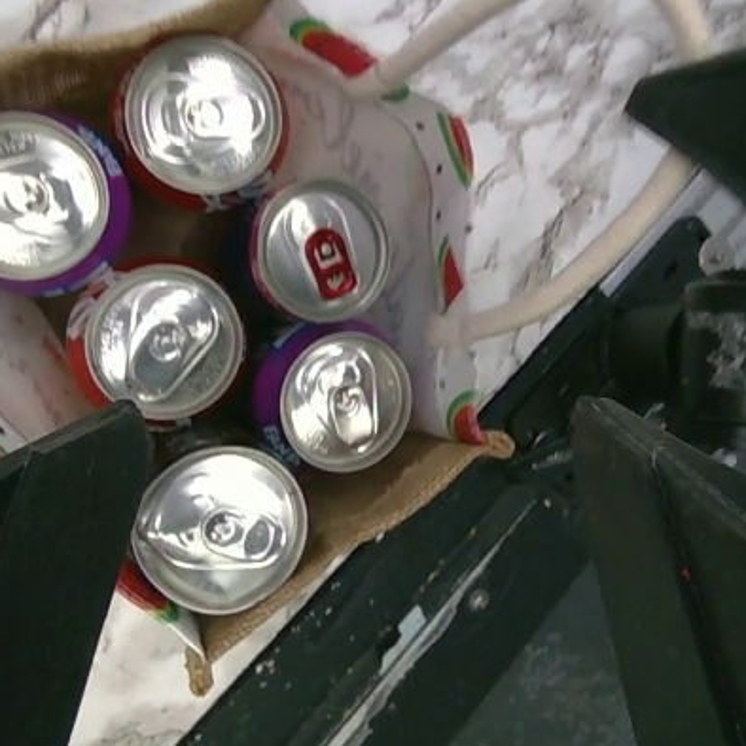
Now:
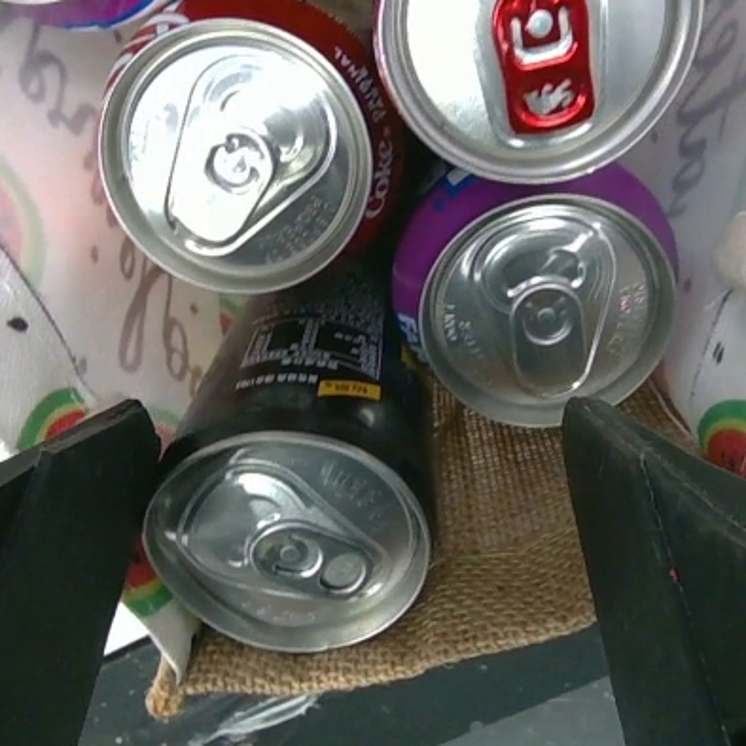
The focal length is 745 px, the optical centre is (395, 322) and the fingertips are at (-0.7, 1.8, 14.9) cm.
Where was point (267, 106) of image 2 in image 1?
[179, 309]
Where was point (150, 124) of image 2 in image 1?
[112, 330]
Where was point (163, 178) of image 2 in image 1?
[123, 360]
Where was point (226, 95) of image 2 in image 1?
[156, 307]
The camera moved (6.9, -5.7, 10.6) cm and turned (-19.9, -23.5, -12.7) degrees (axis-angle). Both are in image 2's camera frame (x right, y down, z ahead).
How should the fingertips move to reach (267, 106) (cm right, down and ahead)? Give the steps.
In image 1: (179, 309)
Lens distortion: small
With the camera's turn undone = (179, 309) rotated by (19.9, 23.5, 12.7) degrees = (526, 25)
Shift in x = 526 − 267 = 259 px
Pixels from centre = 526 − 395 = 131 px
Depth = (focal length × move right − pixels from centre × move ahead) / shift = (745 × 6.9 − 131 × 10.6) / 259 = (5140.5 − 1388.6) / 259 = 3751.9 / 259 = 14.5 cm
Right of the camera = (x − centre x) × depth / focal length = (267 − 395) × 14.5 / 745 = -2.5 cm
Down from the camera = (y − centre y) × depth / focal length = (106 − 322) × 14.5 / 745 = -4.2 cm
Offset = (right, down, depth) − fingertips = (-2.5, -4.2, 14.5) − (-0.7, 1.8, 14.9) = (-1.8, -6.0, -0.4) cm
Would closing now pinch that exact spot? no
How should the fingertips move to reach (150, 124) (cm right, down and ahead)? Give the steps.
In image 1: (112, 330)
Lens distortion: small
With the camera's turn undone = (112, 330) rotated by (19.9, 23.5, 12.7) degrees = (458, 38)
Shift in x = 458 − 150 = 308 px
Pixels from centre = 458 − 395 = 63 px
Depth = (focal length × move right − pixels from centre × move ahead) / shift = (745 × 6.9 − 63 × 10.6) / 308 = (5140.5 − 667.8) / 308 = 4472.7 / 308 = 14.5 cm
Right of the camera = (x − centre x) × depth / focal length = (150 − 395) × 14.5 / 745 = -4.8 cm
Down from the camera = (y − centre y) × depth / focal length = (124 − 322) × 14.5 / 745 = -3.9 cm
Offset = (right, down, depth) − fingertips = (-4.8, -3.9, 14.5) − (-0.7, 1.8, 14.9) = (-4.1, -5.7, -0.4) cm
Would closing now pinch that exact spot? no
